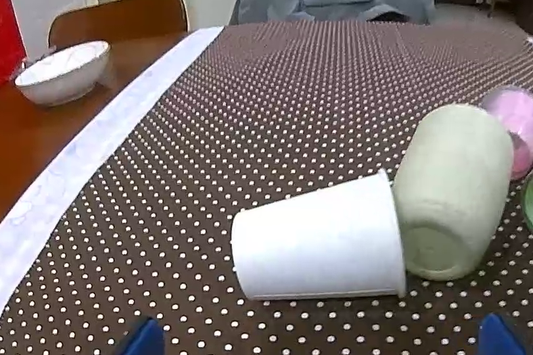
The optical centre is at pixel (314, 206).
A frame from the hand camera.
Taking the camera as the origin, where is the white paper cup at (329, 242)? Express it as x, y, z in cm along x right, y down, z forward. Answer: (0.5, 1.8, 19.9)
